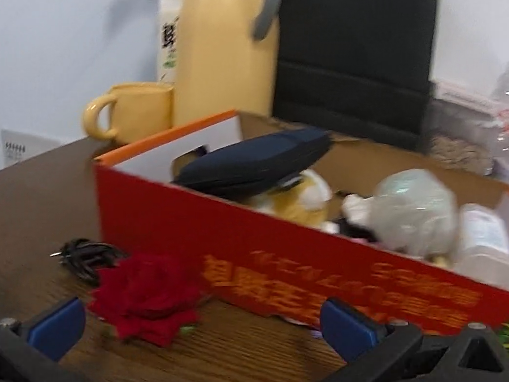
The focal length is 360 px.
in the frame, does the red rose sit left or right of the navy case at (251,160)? Left.
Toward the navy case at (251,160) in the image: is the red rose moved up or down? Up.
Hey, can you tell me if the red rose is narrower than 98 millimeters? Yes.
